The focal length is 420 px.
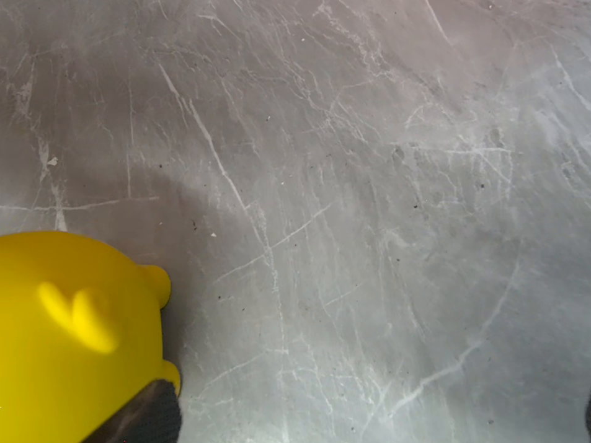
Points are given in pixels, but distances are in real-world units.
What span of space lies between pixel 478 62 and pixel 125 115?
0.228m

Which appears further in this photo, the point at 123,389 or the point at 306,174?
the point at 306,174

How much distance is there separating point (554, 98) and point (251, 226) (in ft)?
0.572

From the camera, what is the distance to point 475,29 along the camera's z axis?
21.2cm

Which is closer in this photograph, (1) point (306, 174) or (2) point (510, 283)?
(2) point (510, 283)

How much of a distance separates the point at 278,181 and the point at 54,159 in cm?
16.4

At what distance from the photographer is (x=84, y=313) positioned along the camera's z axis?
177mm

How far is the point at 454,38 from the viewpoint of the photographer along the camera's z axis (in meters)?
0.216

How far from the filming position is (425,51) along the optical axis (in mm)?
222

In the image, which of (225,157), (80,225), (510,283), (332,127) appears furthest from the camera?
(80,225)

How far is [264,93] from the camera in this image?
260mm

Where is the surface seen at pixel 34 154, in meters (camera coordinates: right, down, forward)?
(-0.171, -0.046, 0.323)

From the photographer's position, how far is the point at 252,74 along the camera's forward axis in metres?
0.267

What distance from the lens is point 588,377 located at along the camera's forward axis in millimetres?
162

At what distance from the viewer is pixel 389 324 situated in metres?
0.201

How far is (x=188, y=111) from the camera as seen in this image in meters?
0.280

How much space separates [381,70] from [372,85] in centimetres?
1.0

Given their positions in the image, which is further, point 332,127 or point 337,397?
point 332,127

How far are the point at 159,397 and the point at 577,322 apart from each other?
0.536ft

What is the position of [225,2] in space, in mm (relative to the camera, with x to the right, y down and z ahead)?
(-47, -143, 290)

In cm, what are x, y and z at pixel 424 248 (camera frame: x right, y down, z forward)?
(6.4, 1.2, 20.1)

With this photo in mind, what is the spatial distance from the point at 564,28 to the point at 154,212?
0.254 meters

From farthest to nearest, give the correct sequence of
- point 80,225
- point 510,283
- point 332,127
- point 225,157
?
point 80,225 > point 225,157 > point 332,127 > point 510,283
